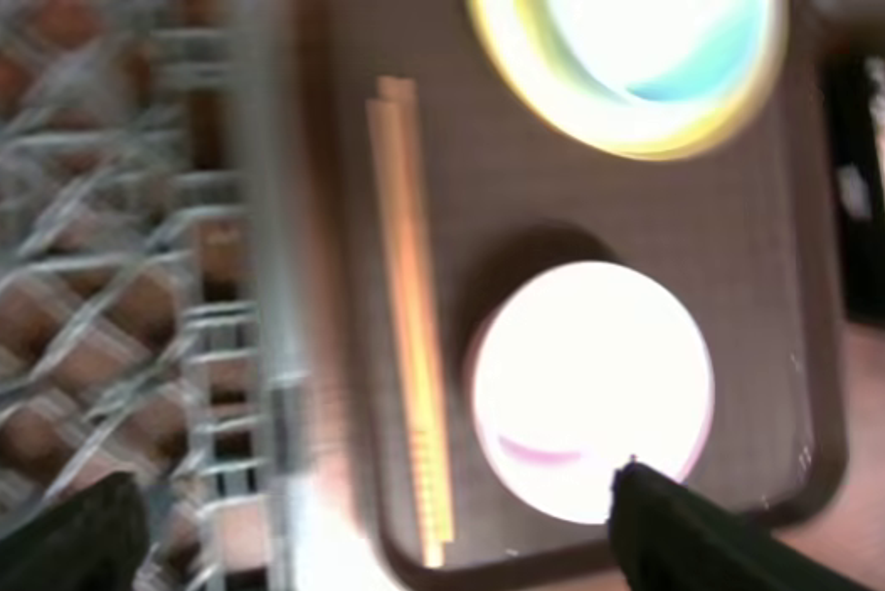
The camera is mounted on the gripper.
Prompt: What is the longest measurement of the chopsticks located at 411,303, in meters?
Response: approximately 0.257 m

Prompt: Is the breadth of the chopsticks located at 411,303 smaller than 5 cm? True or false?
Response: true

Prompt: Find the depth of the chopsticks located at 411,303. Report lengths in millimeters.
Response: approximately 280 mm

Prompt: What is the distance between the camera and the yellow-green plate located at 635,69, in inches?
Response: approximately 12.1 in

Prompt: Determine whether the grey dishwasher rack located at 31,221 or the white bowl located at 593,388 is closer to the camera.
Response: the grey dishwasher rack

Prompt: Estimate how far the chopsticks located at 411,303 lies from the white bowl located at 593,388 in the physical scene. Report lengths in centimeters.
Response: approximately 11.1 cm

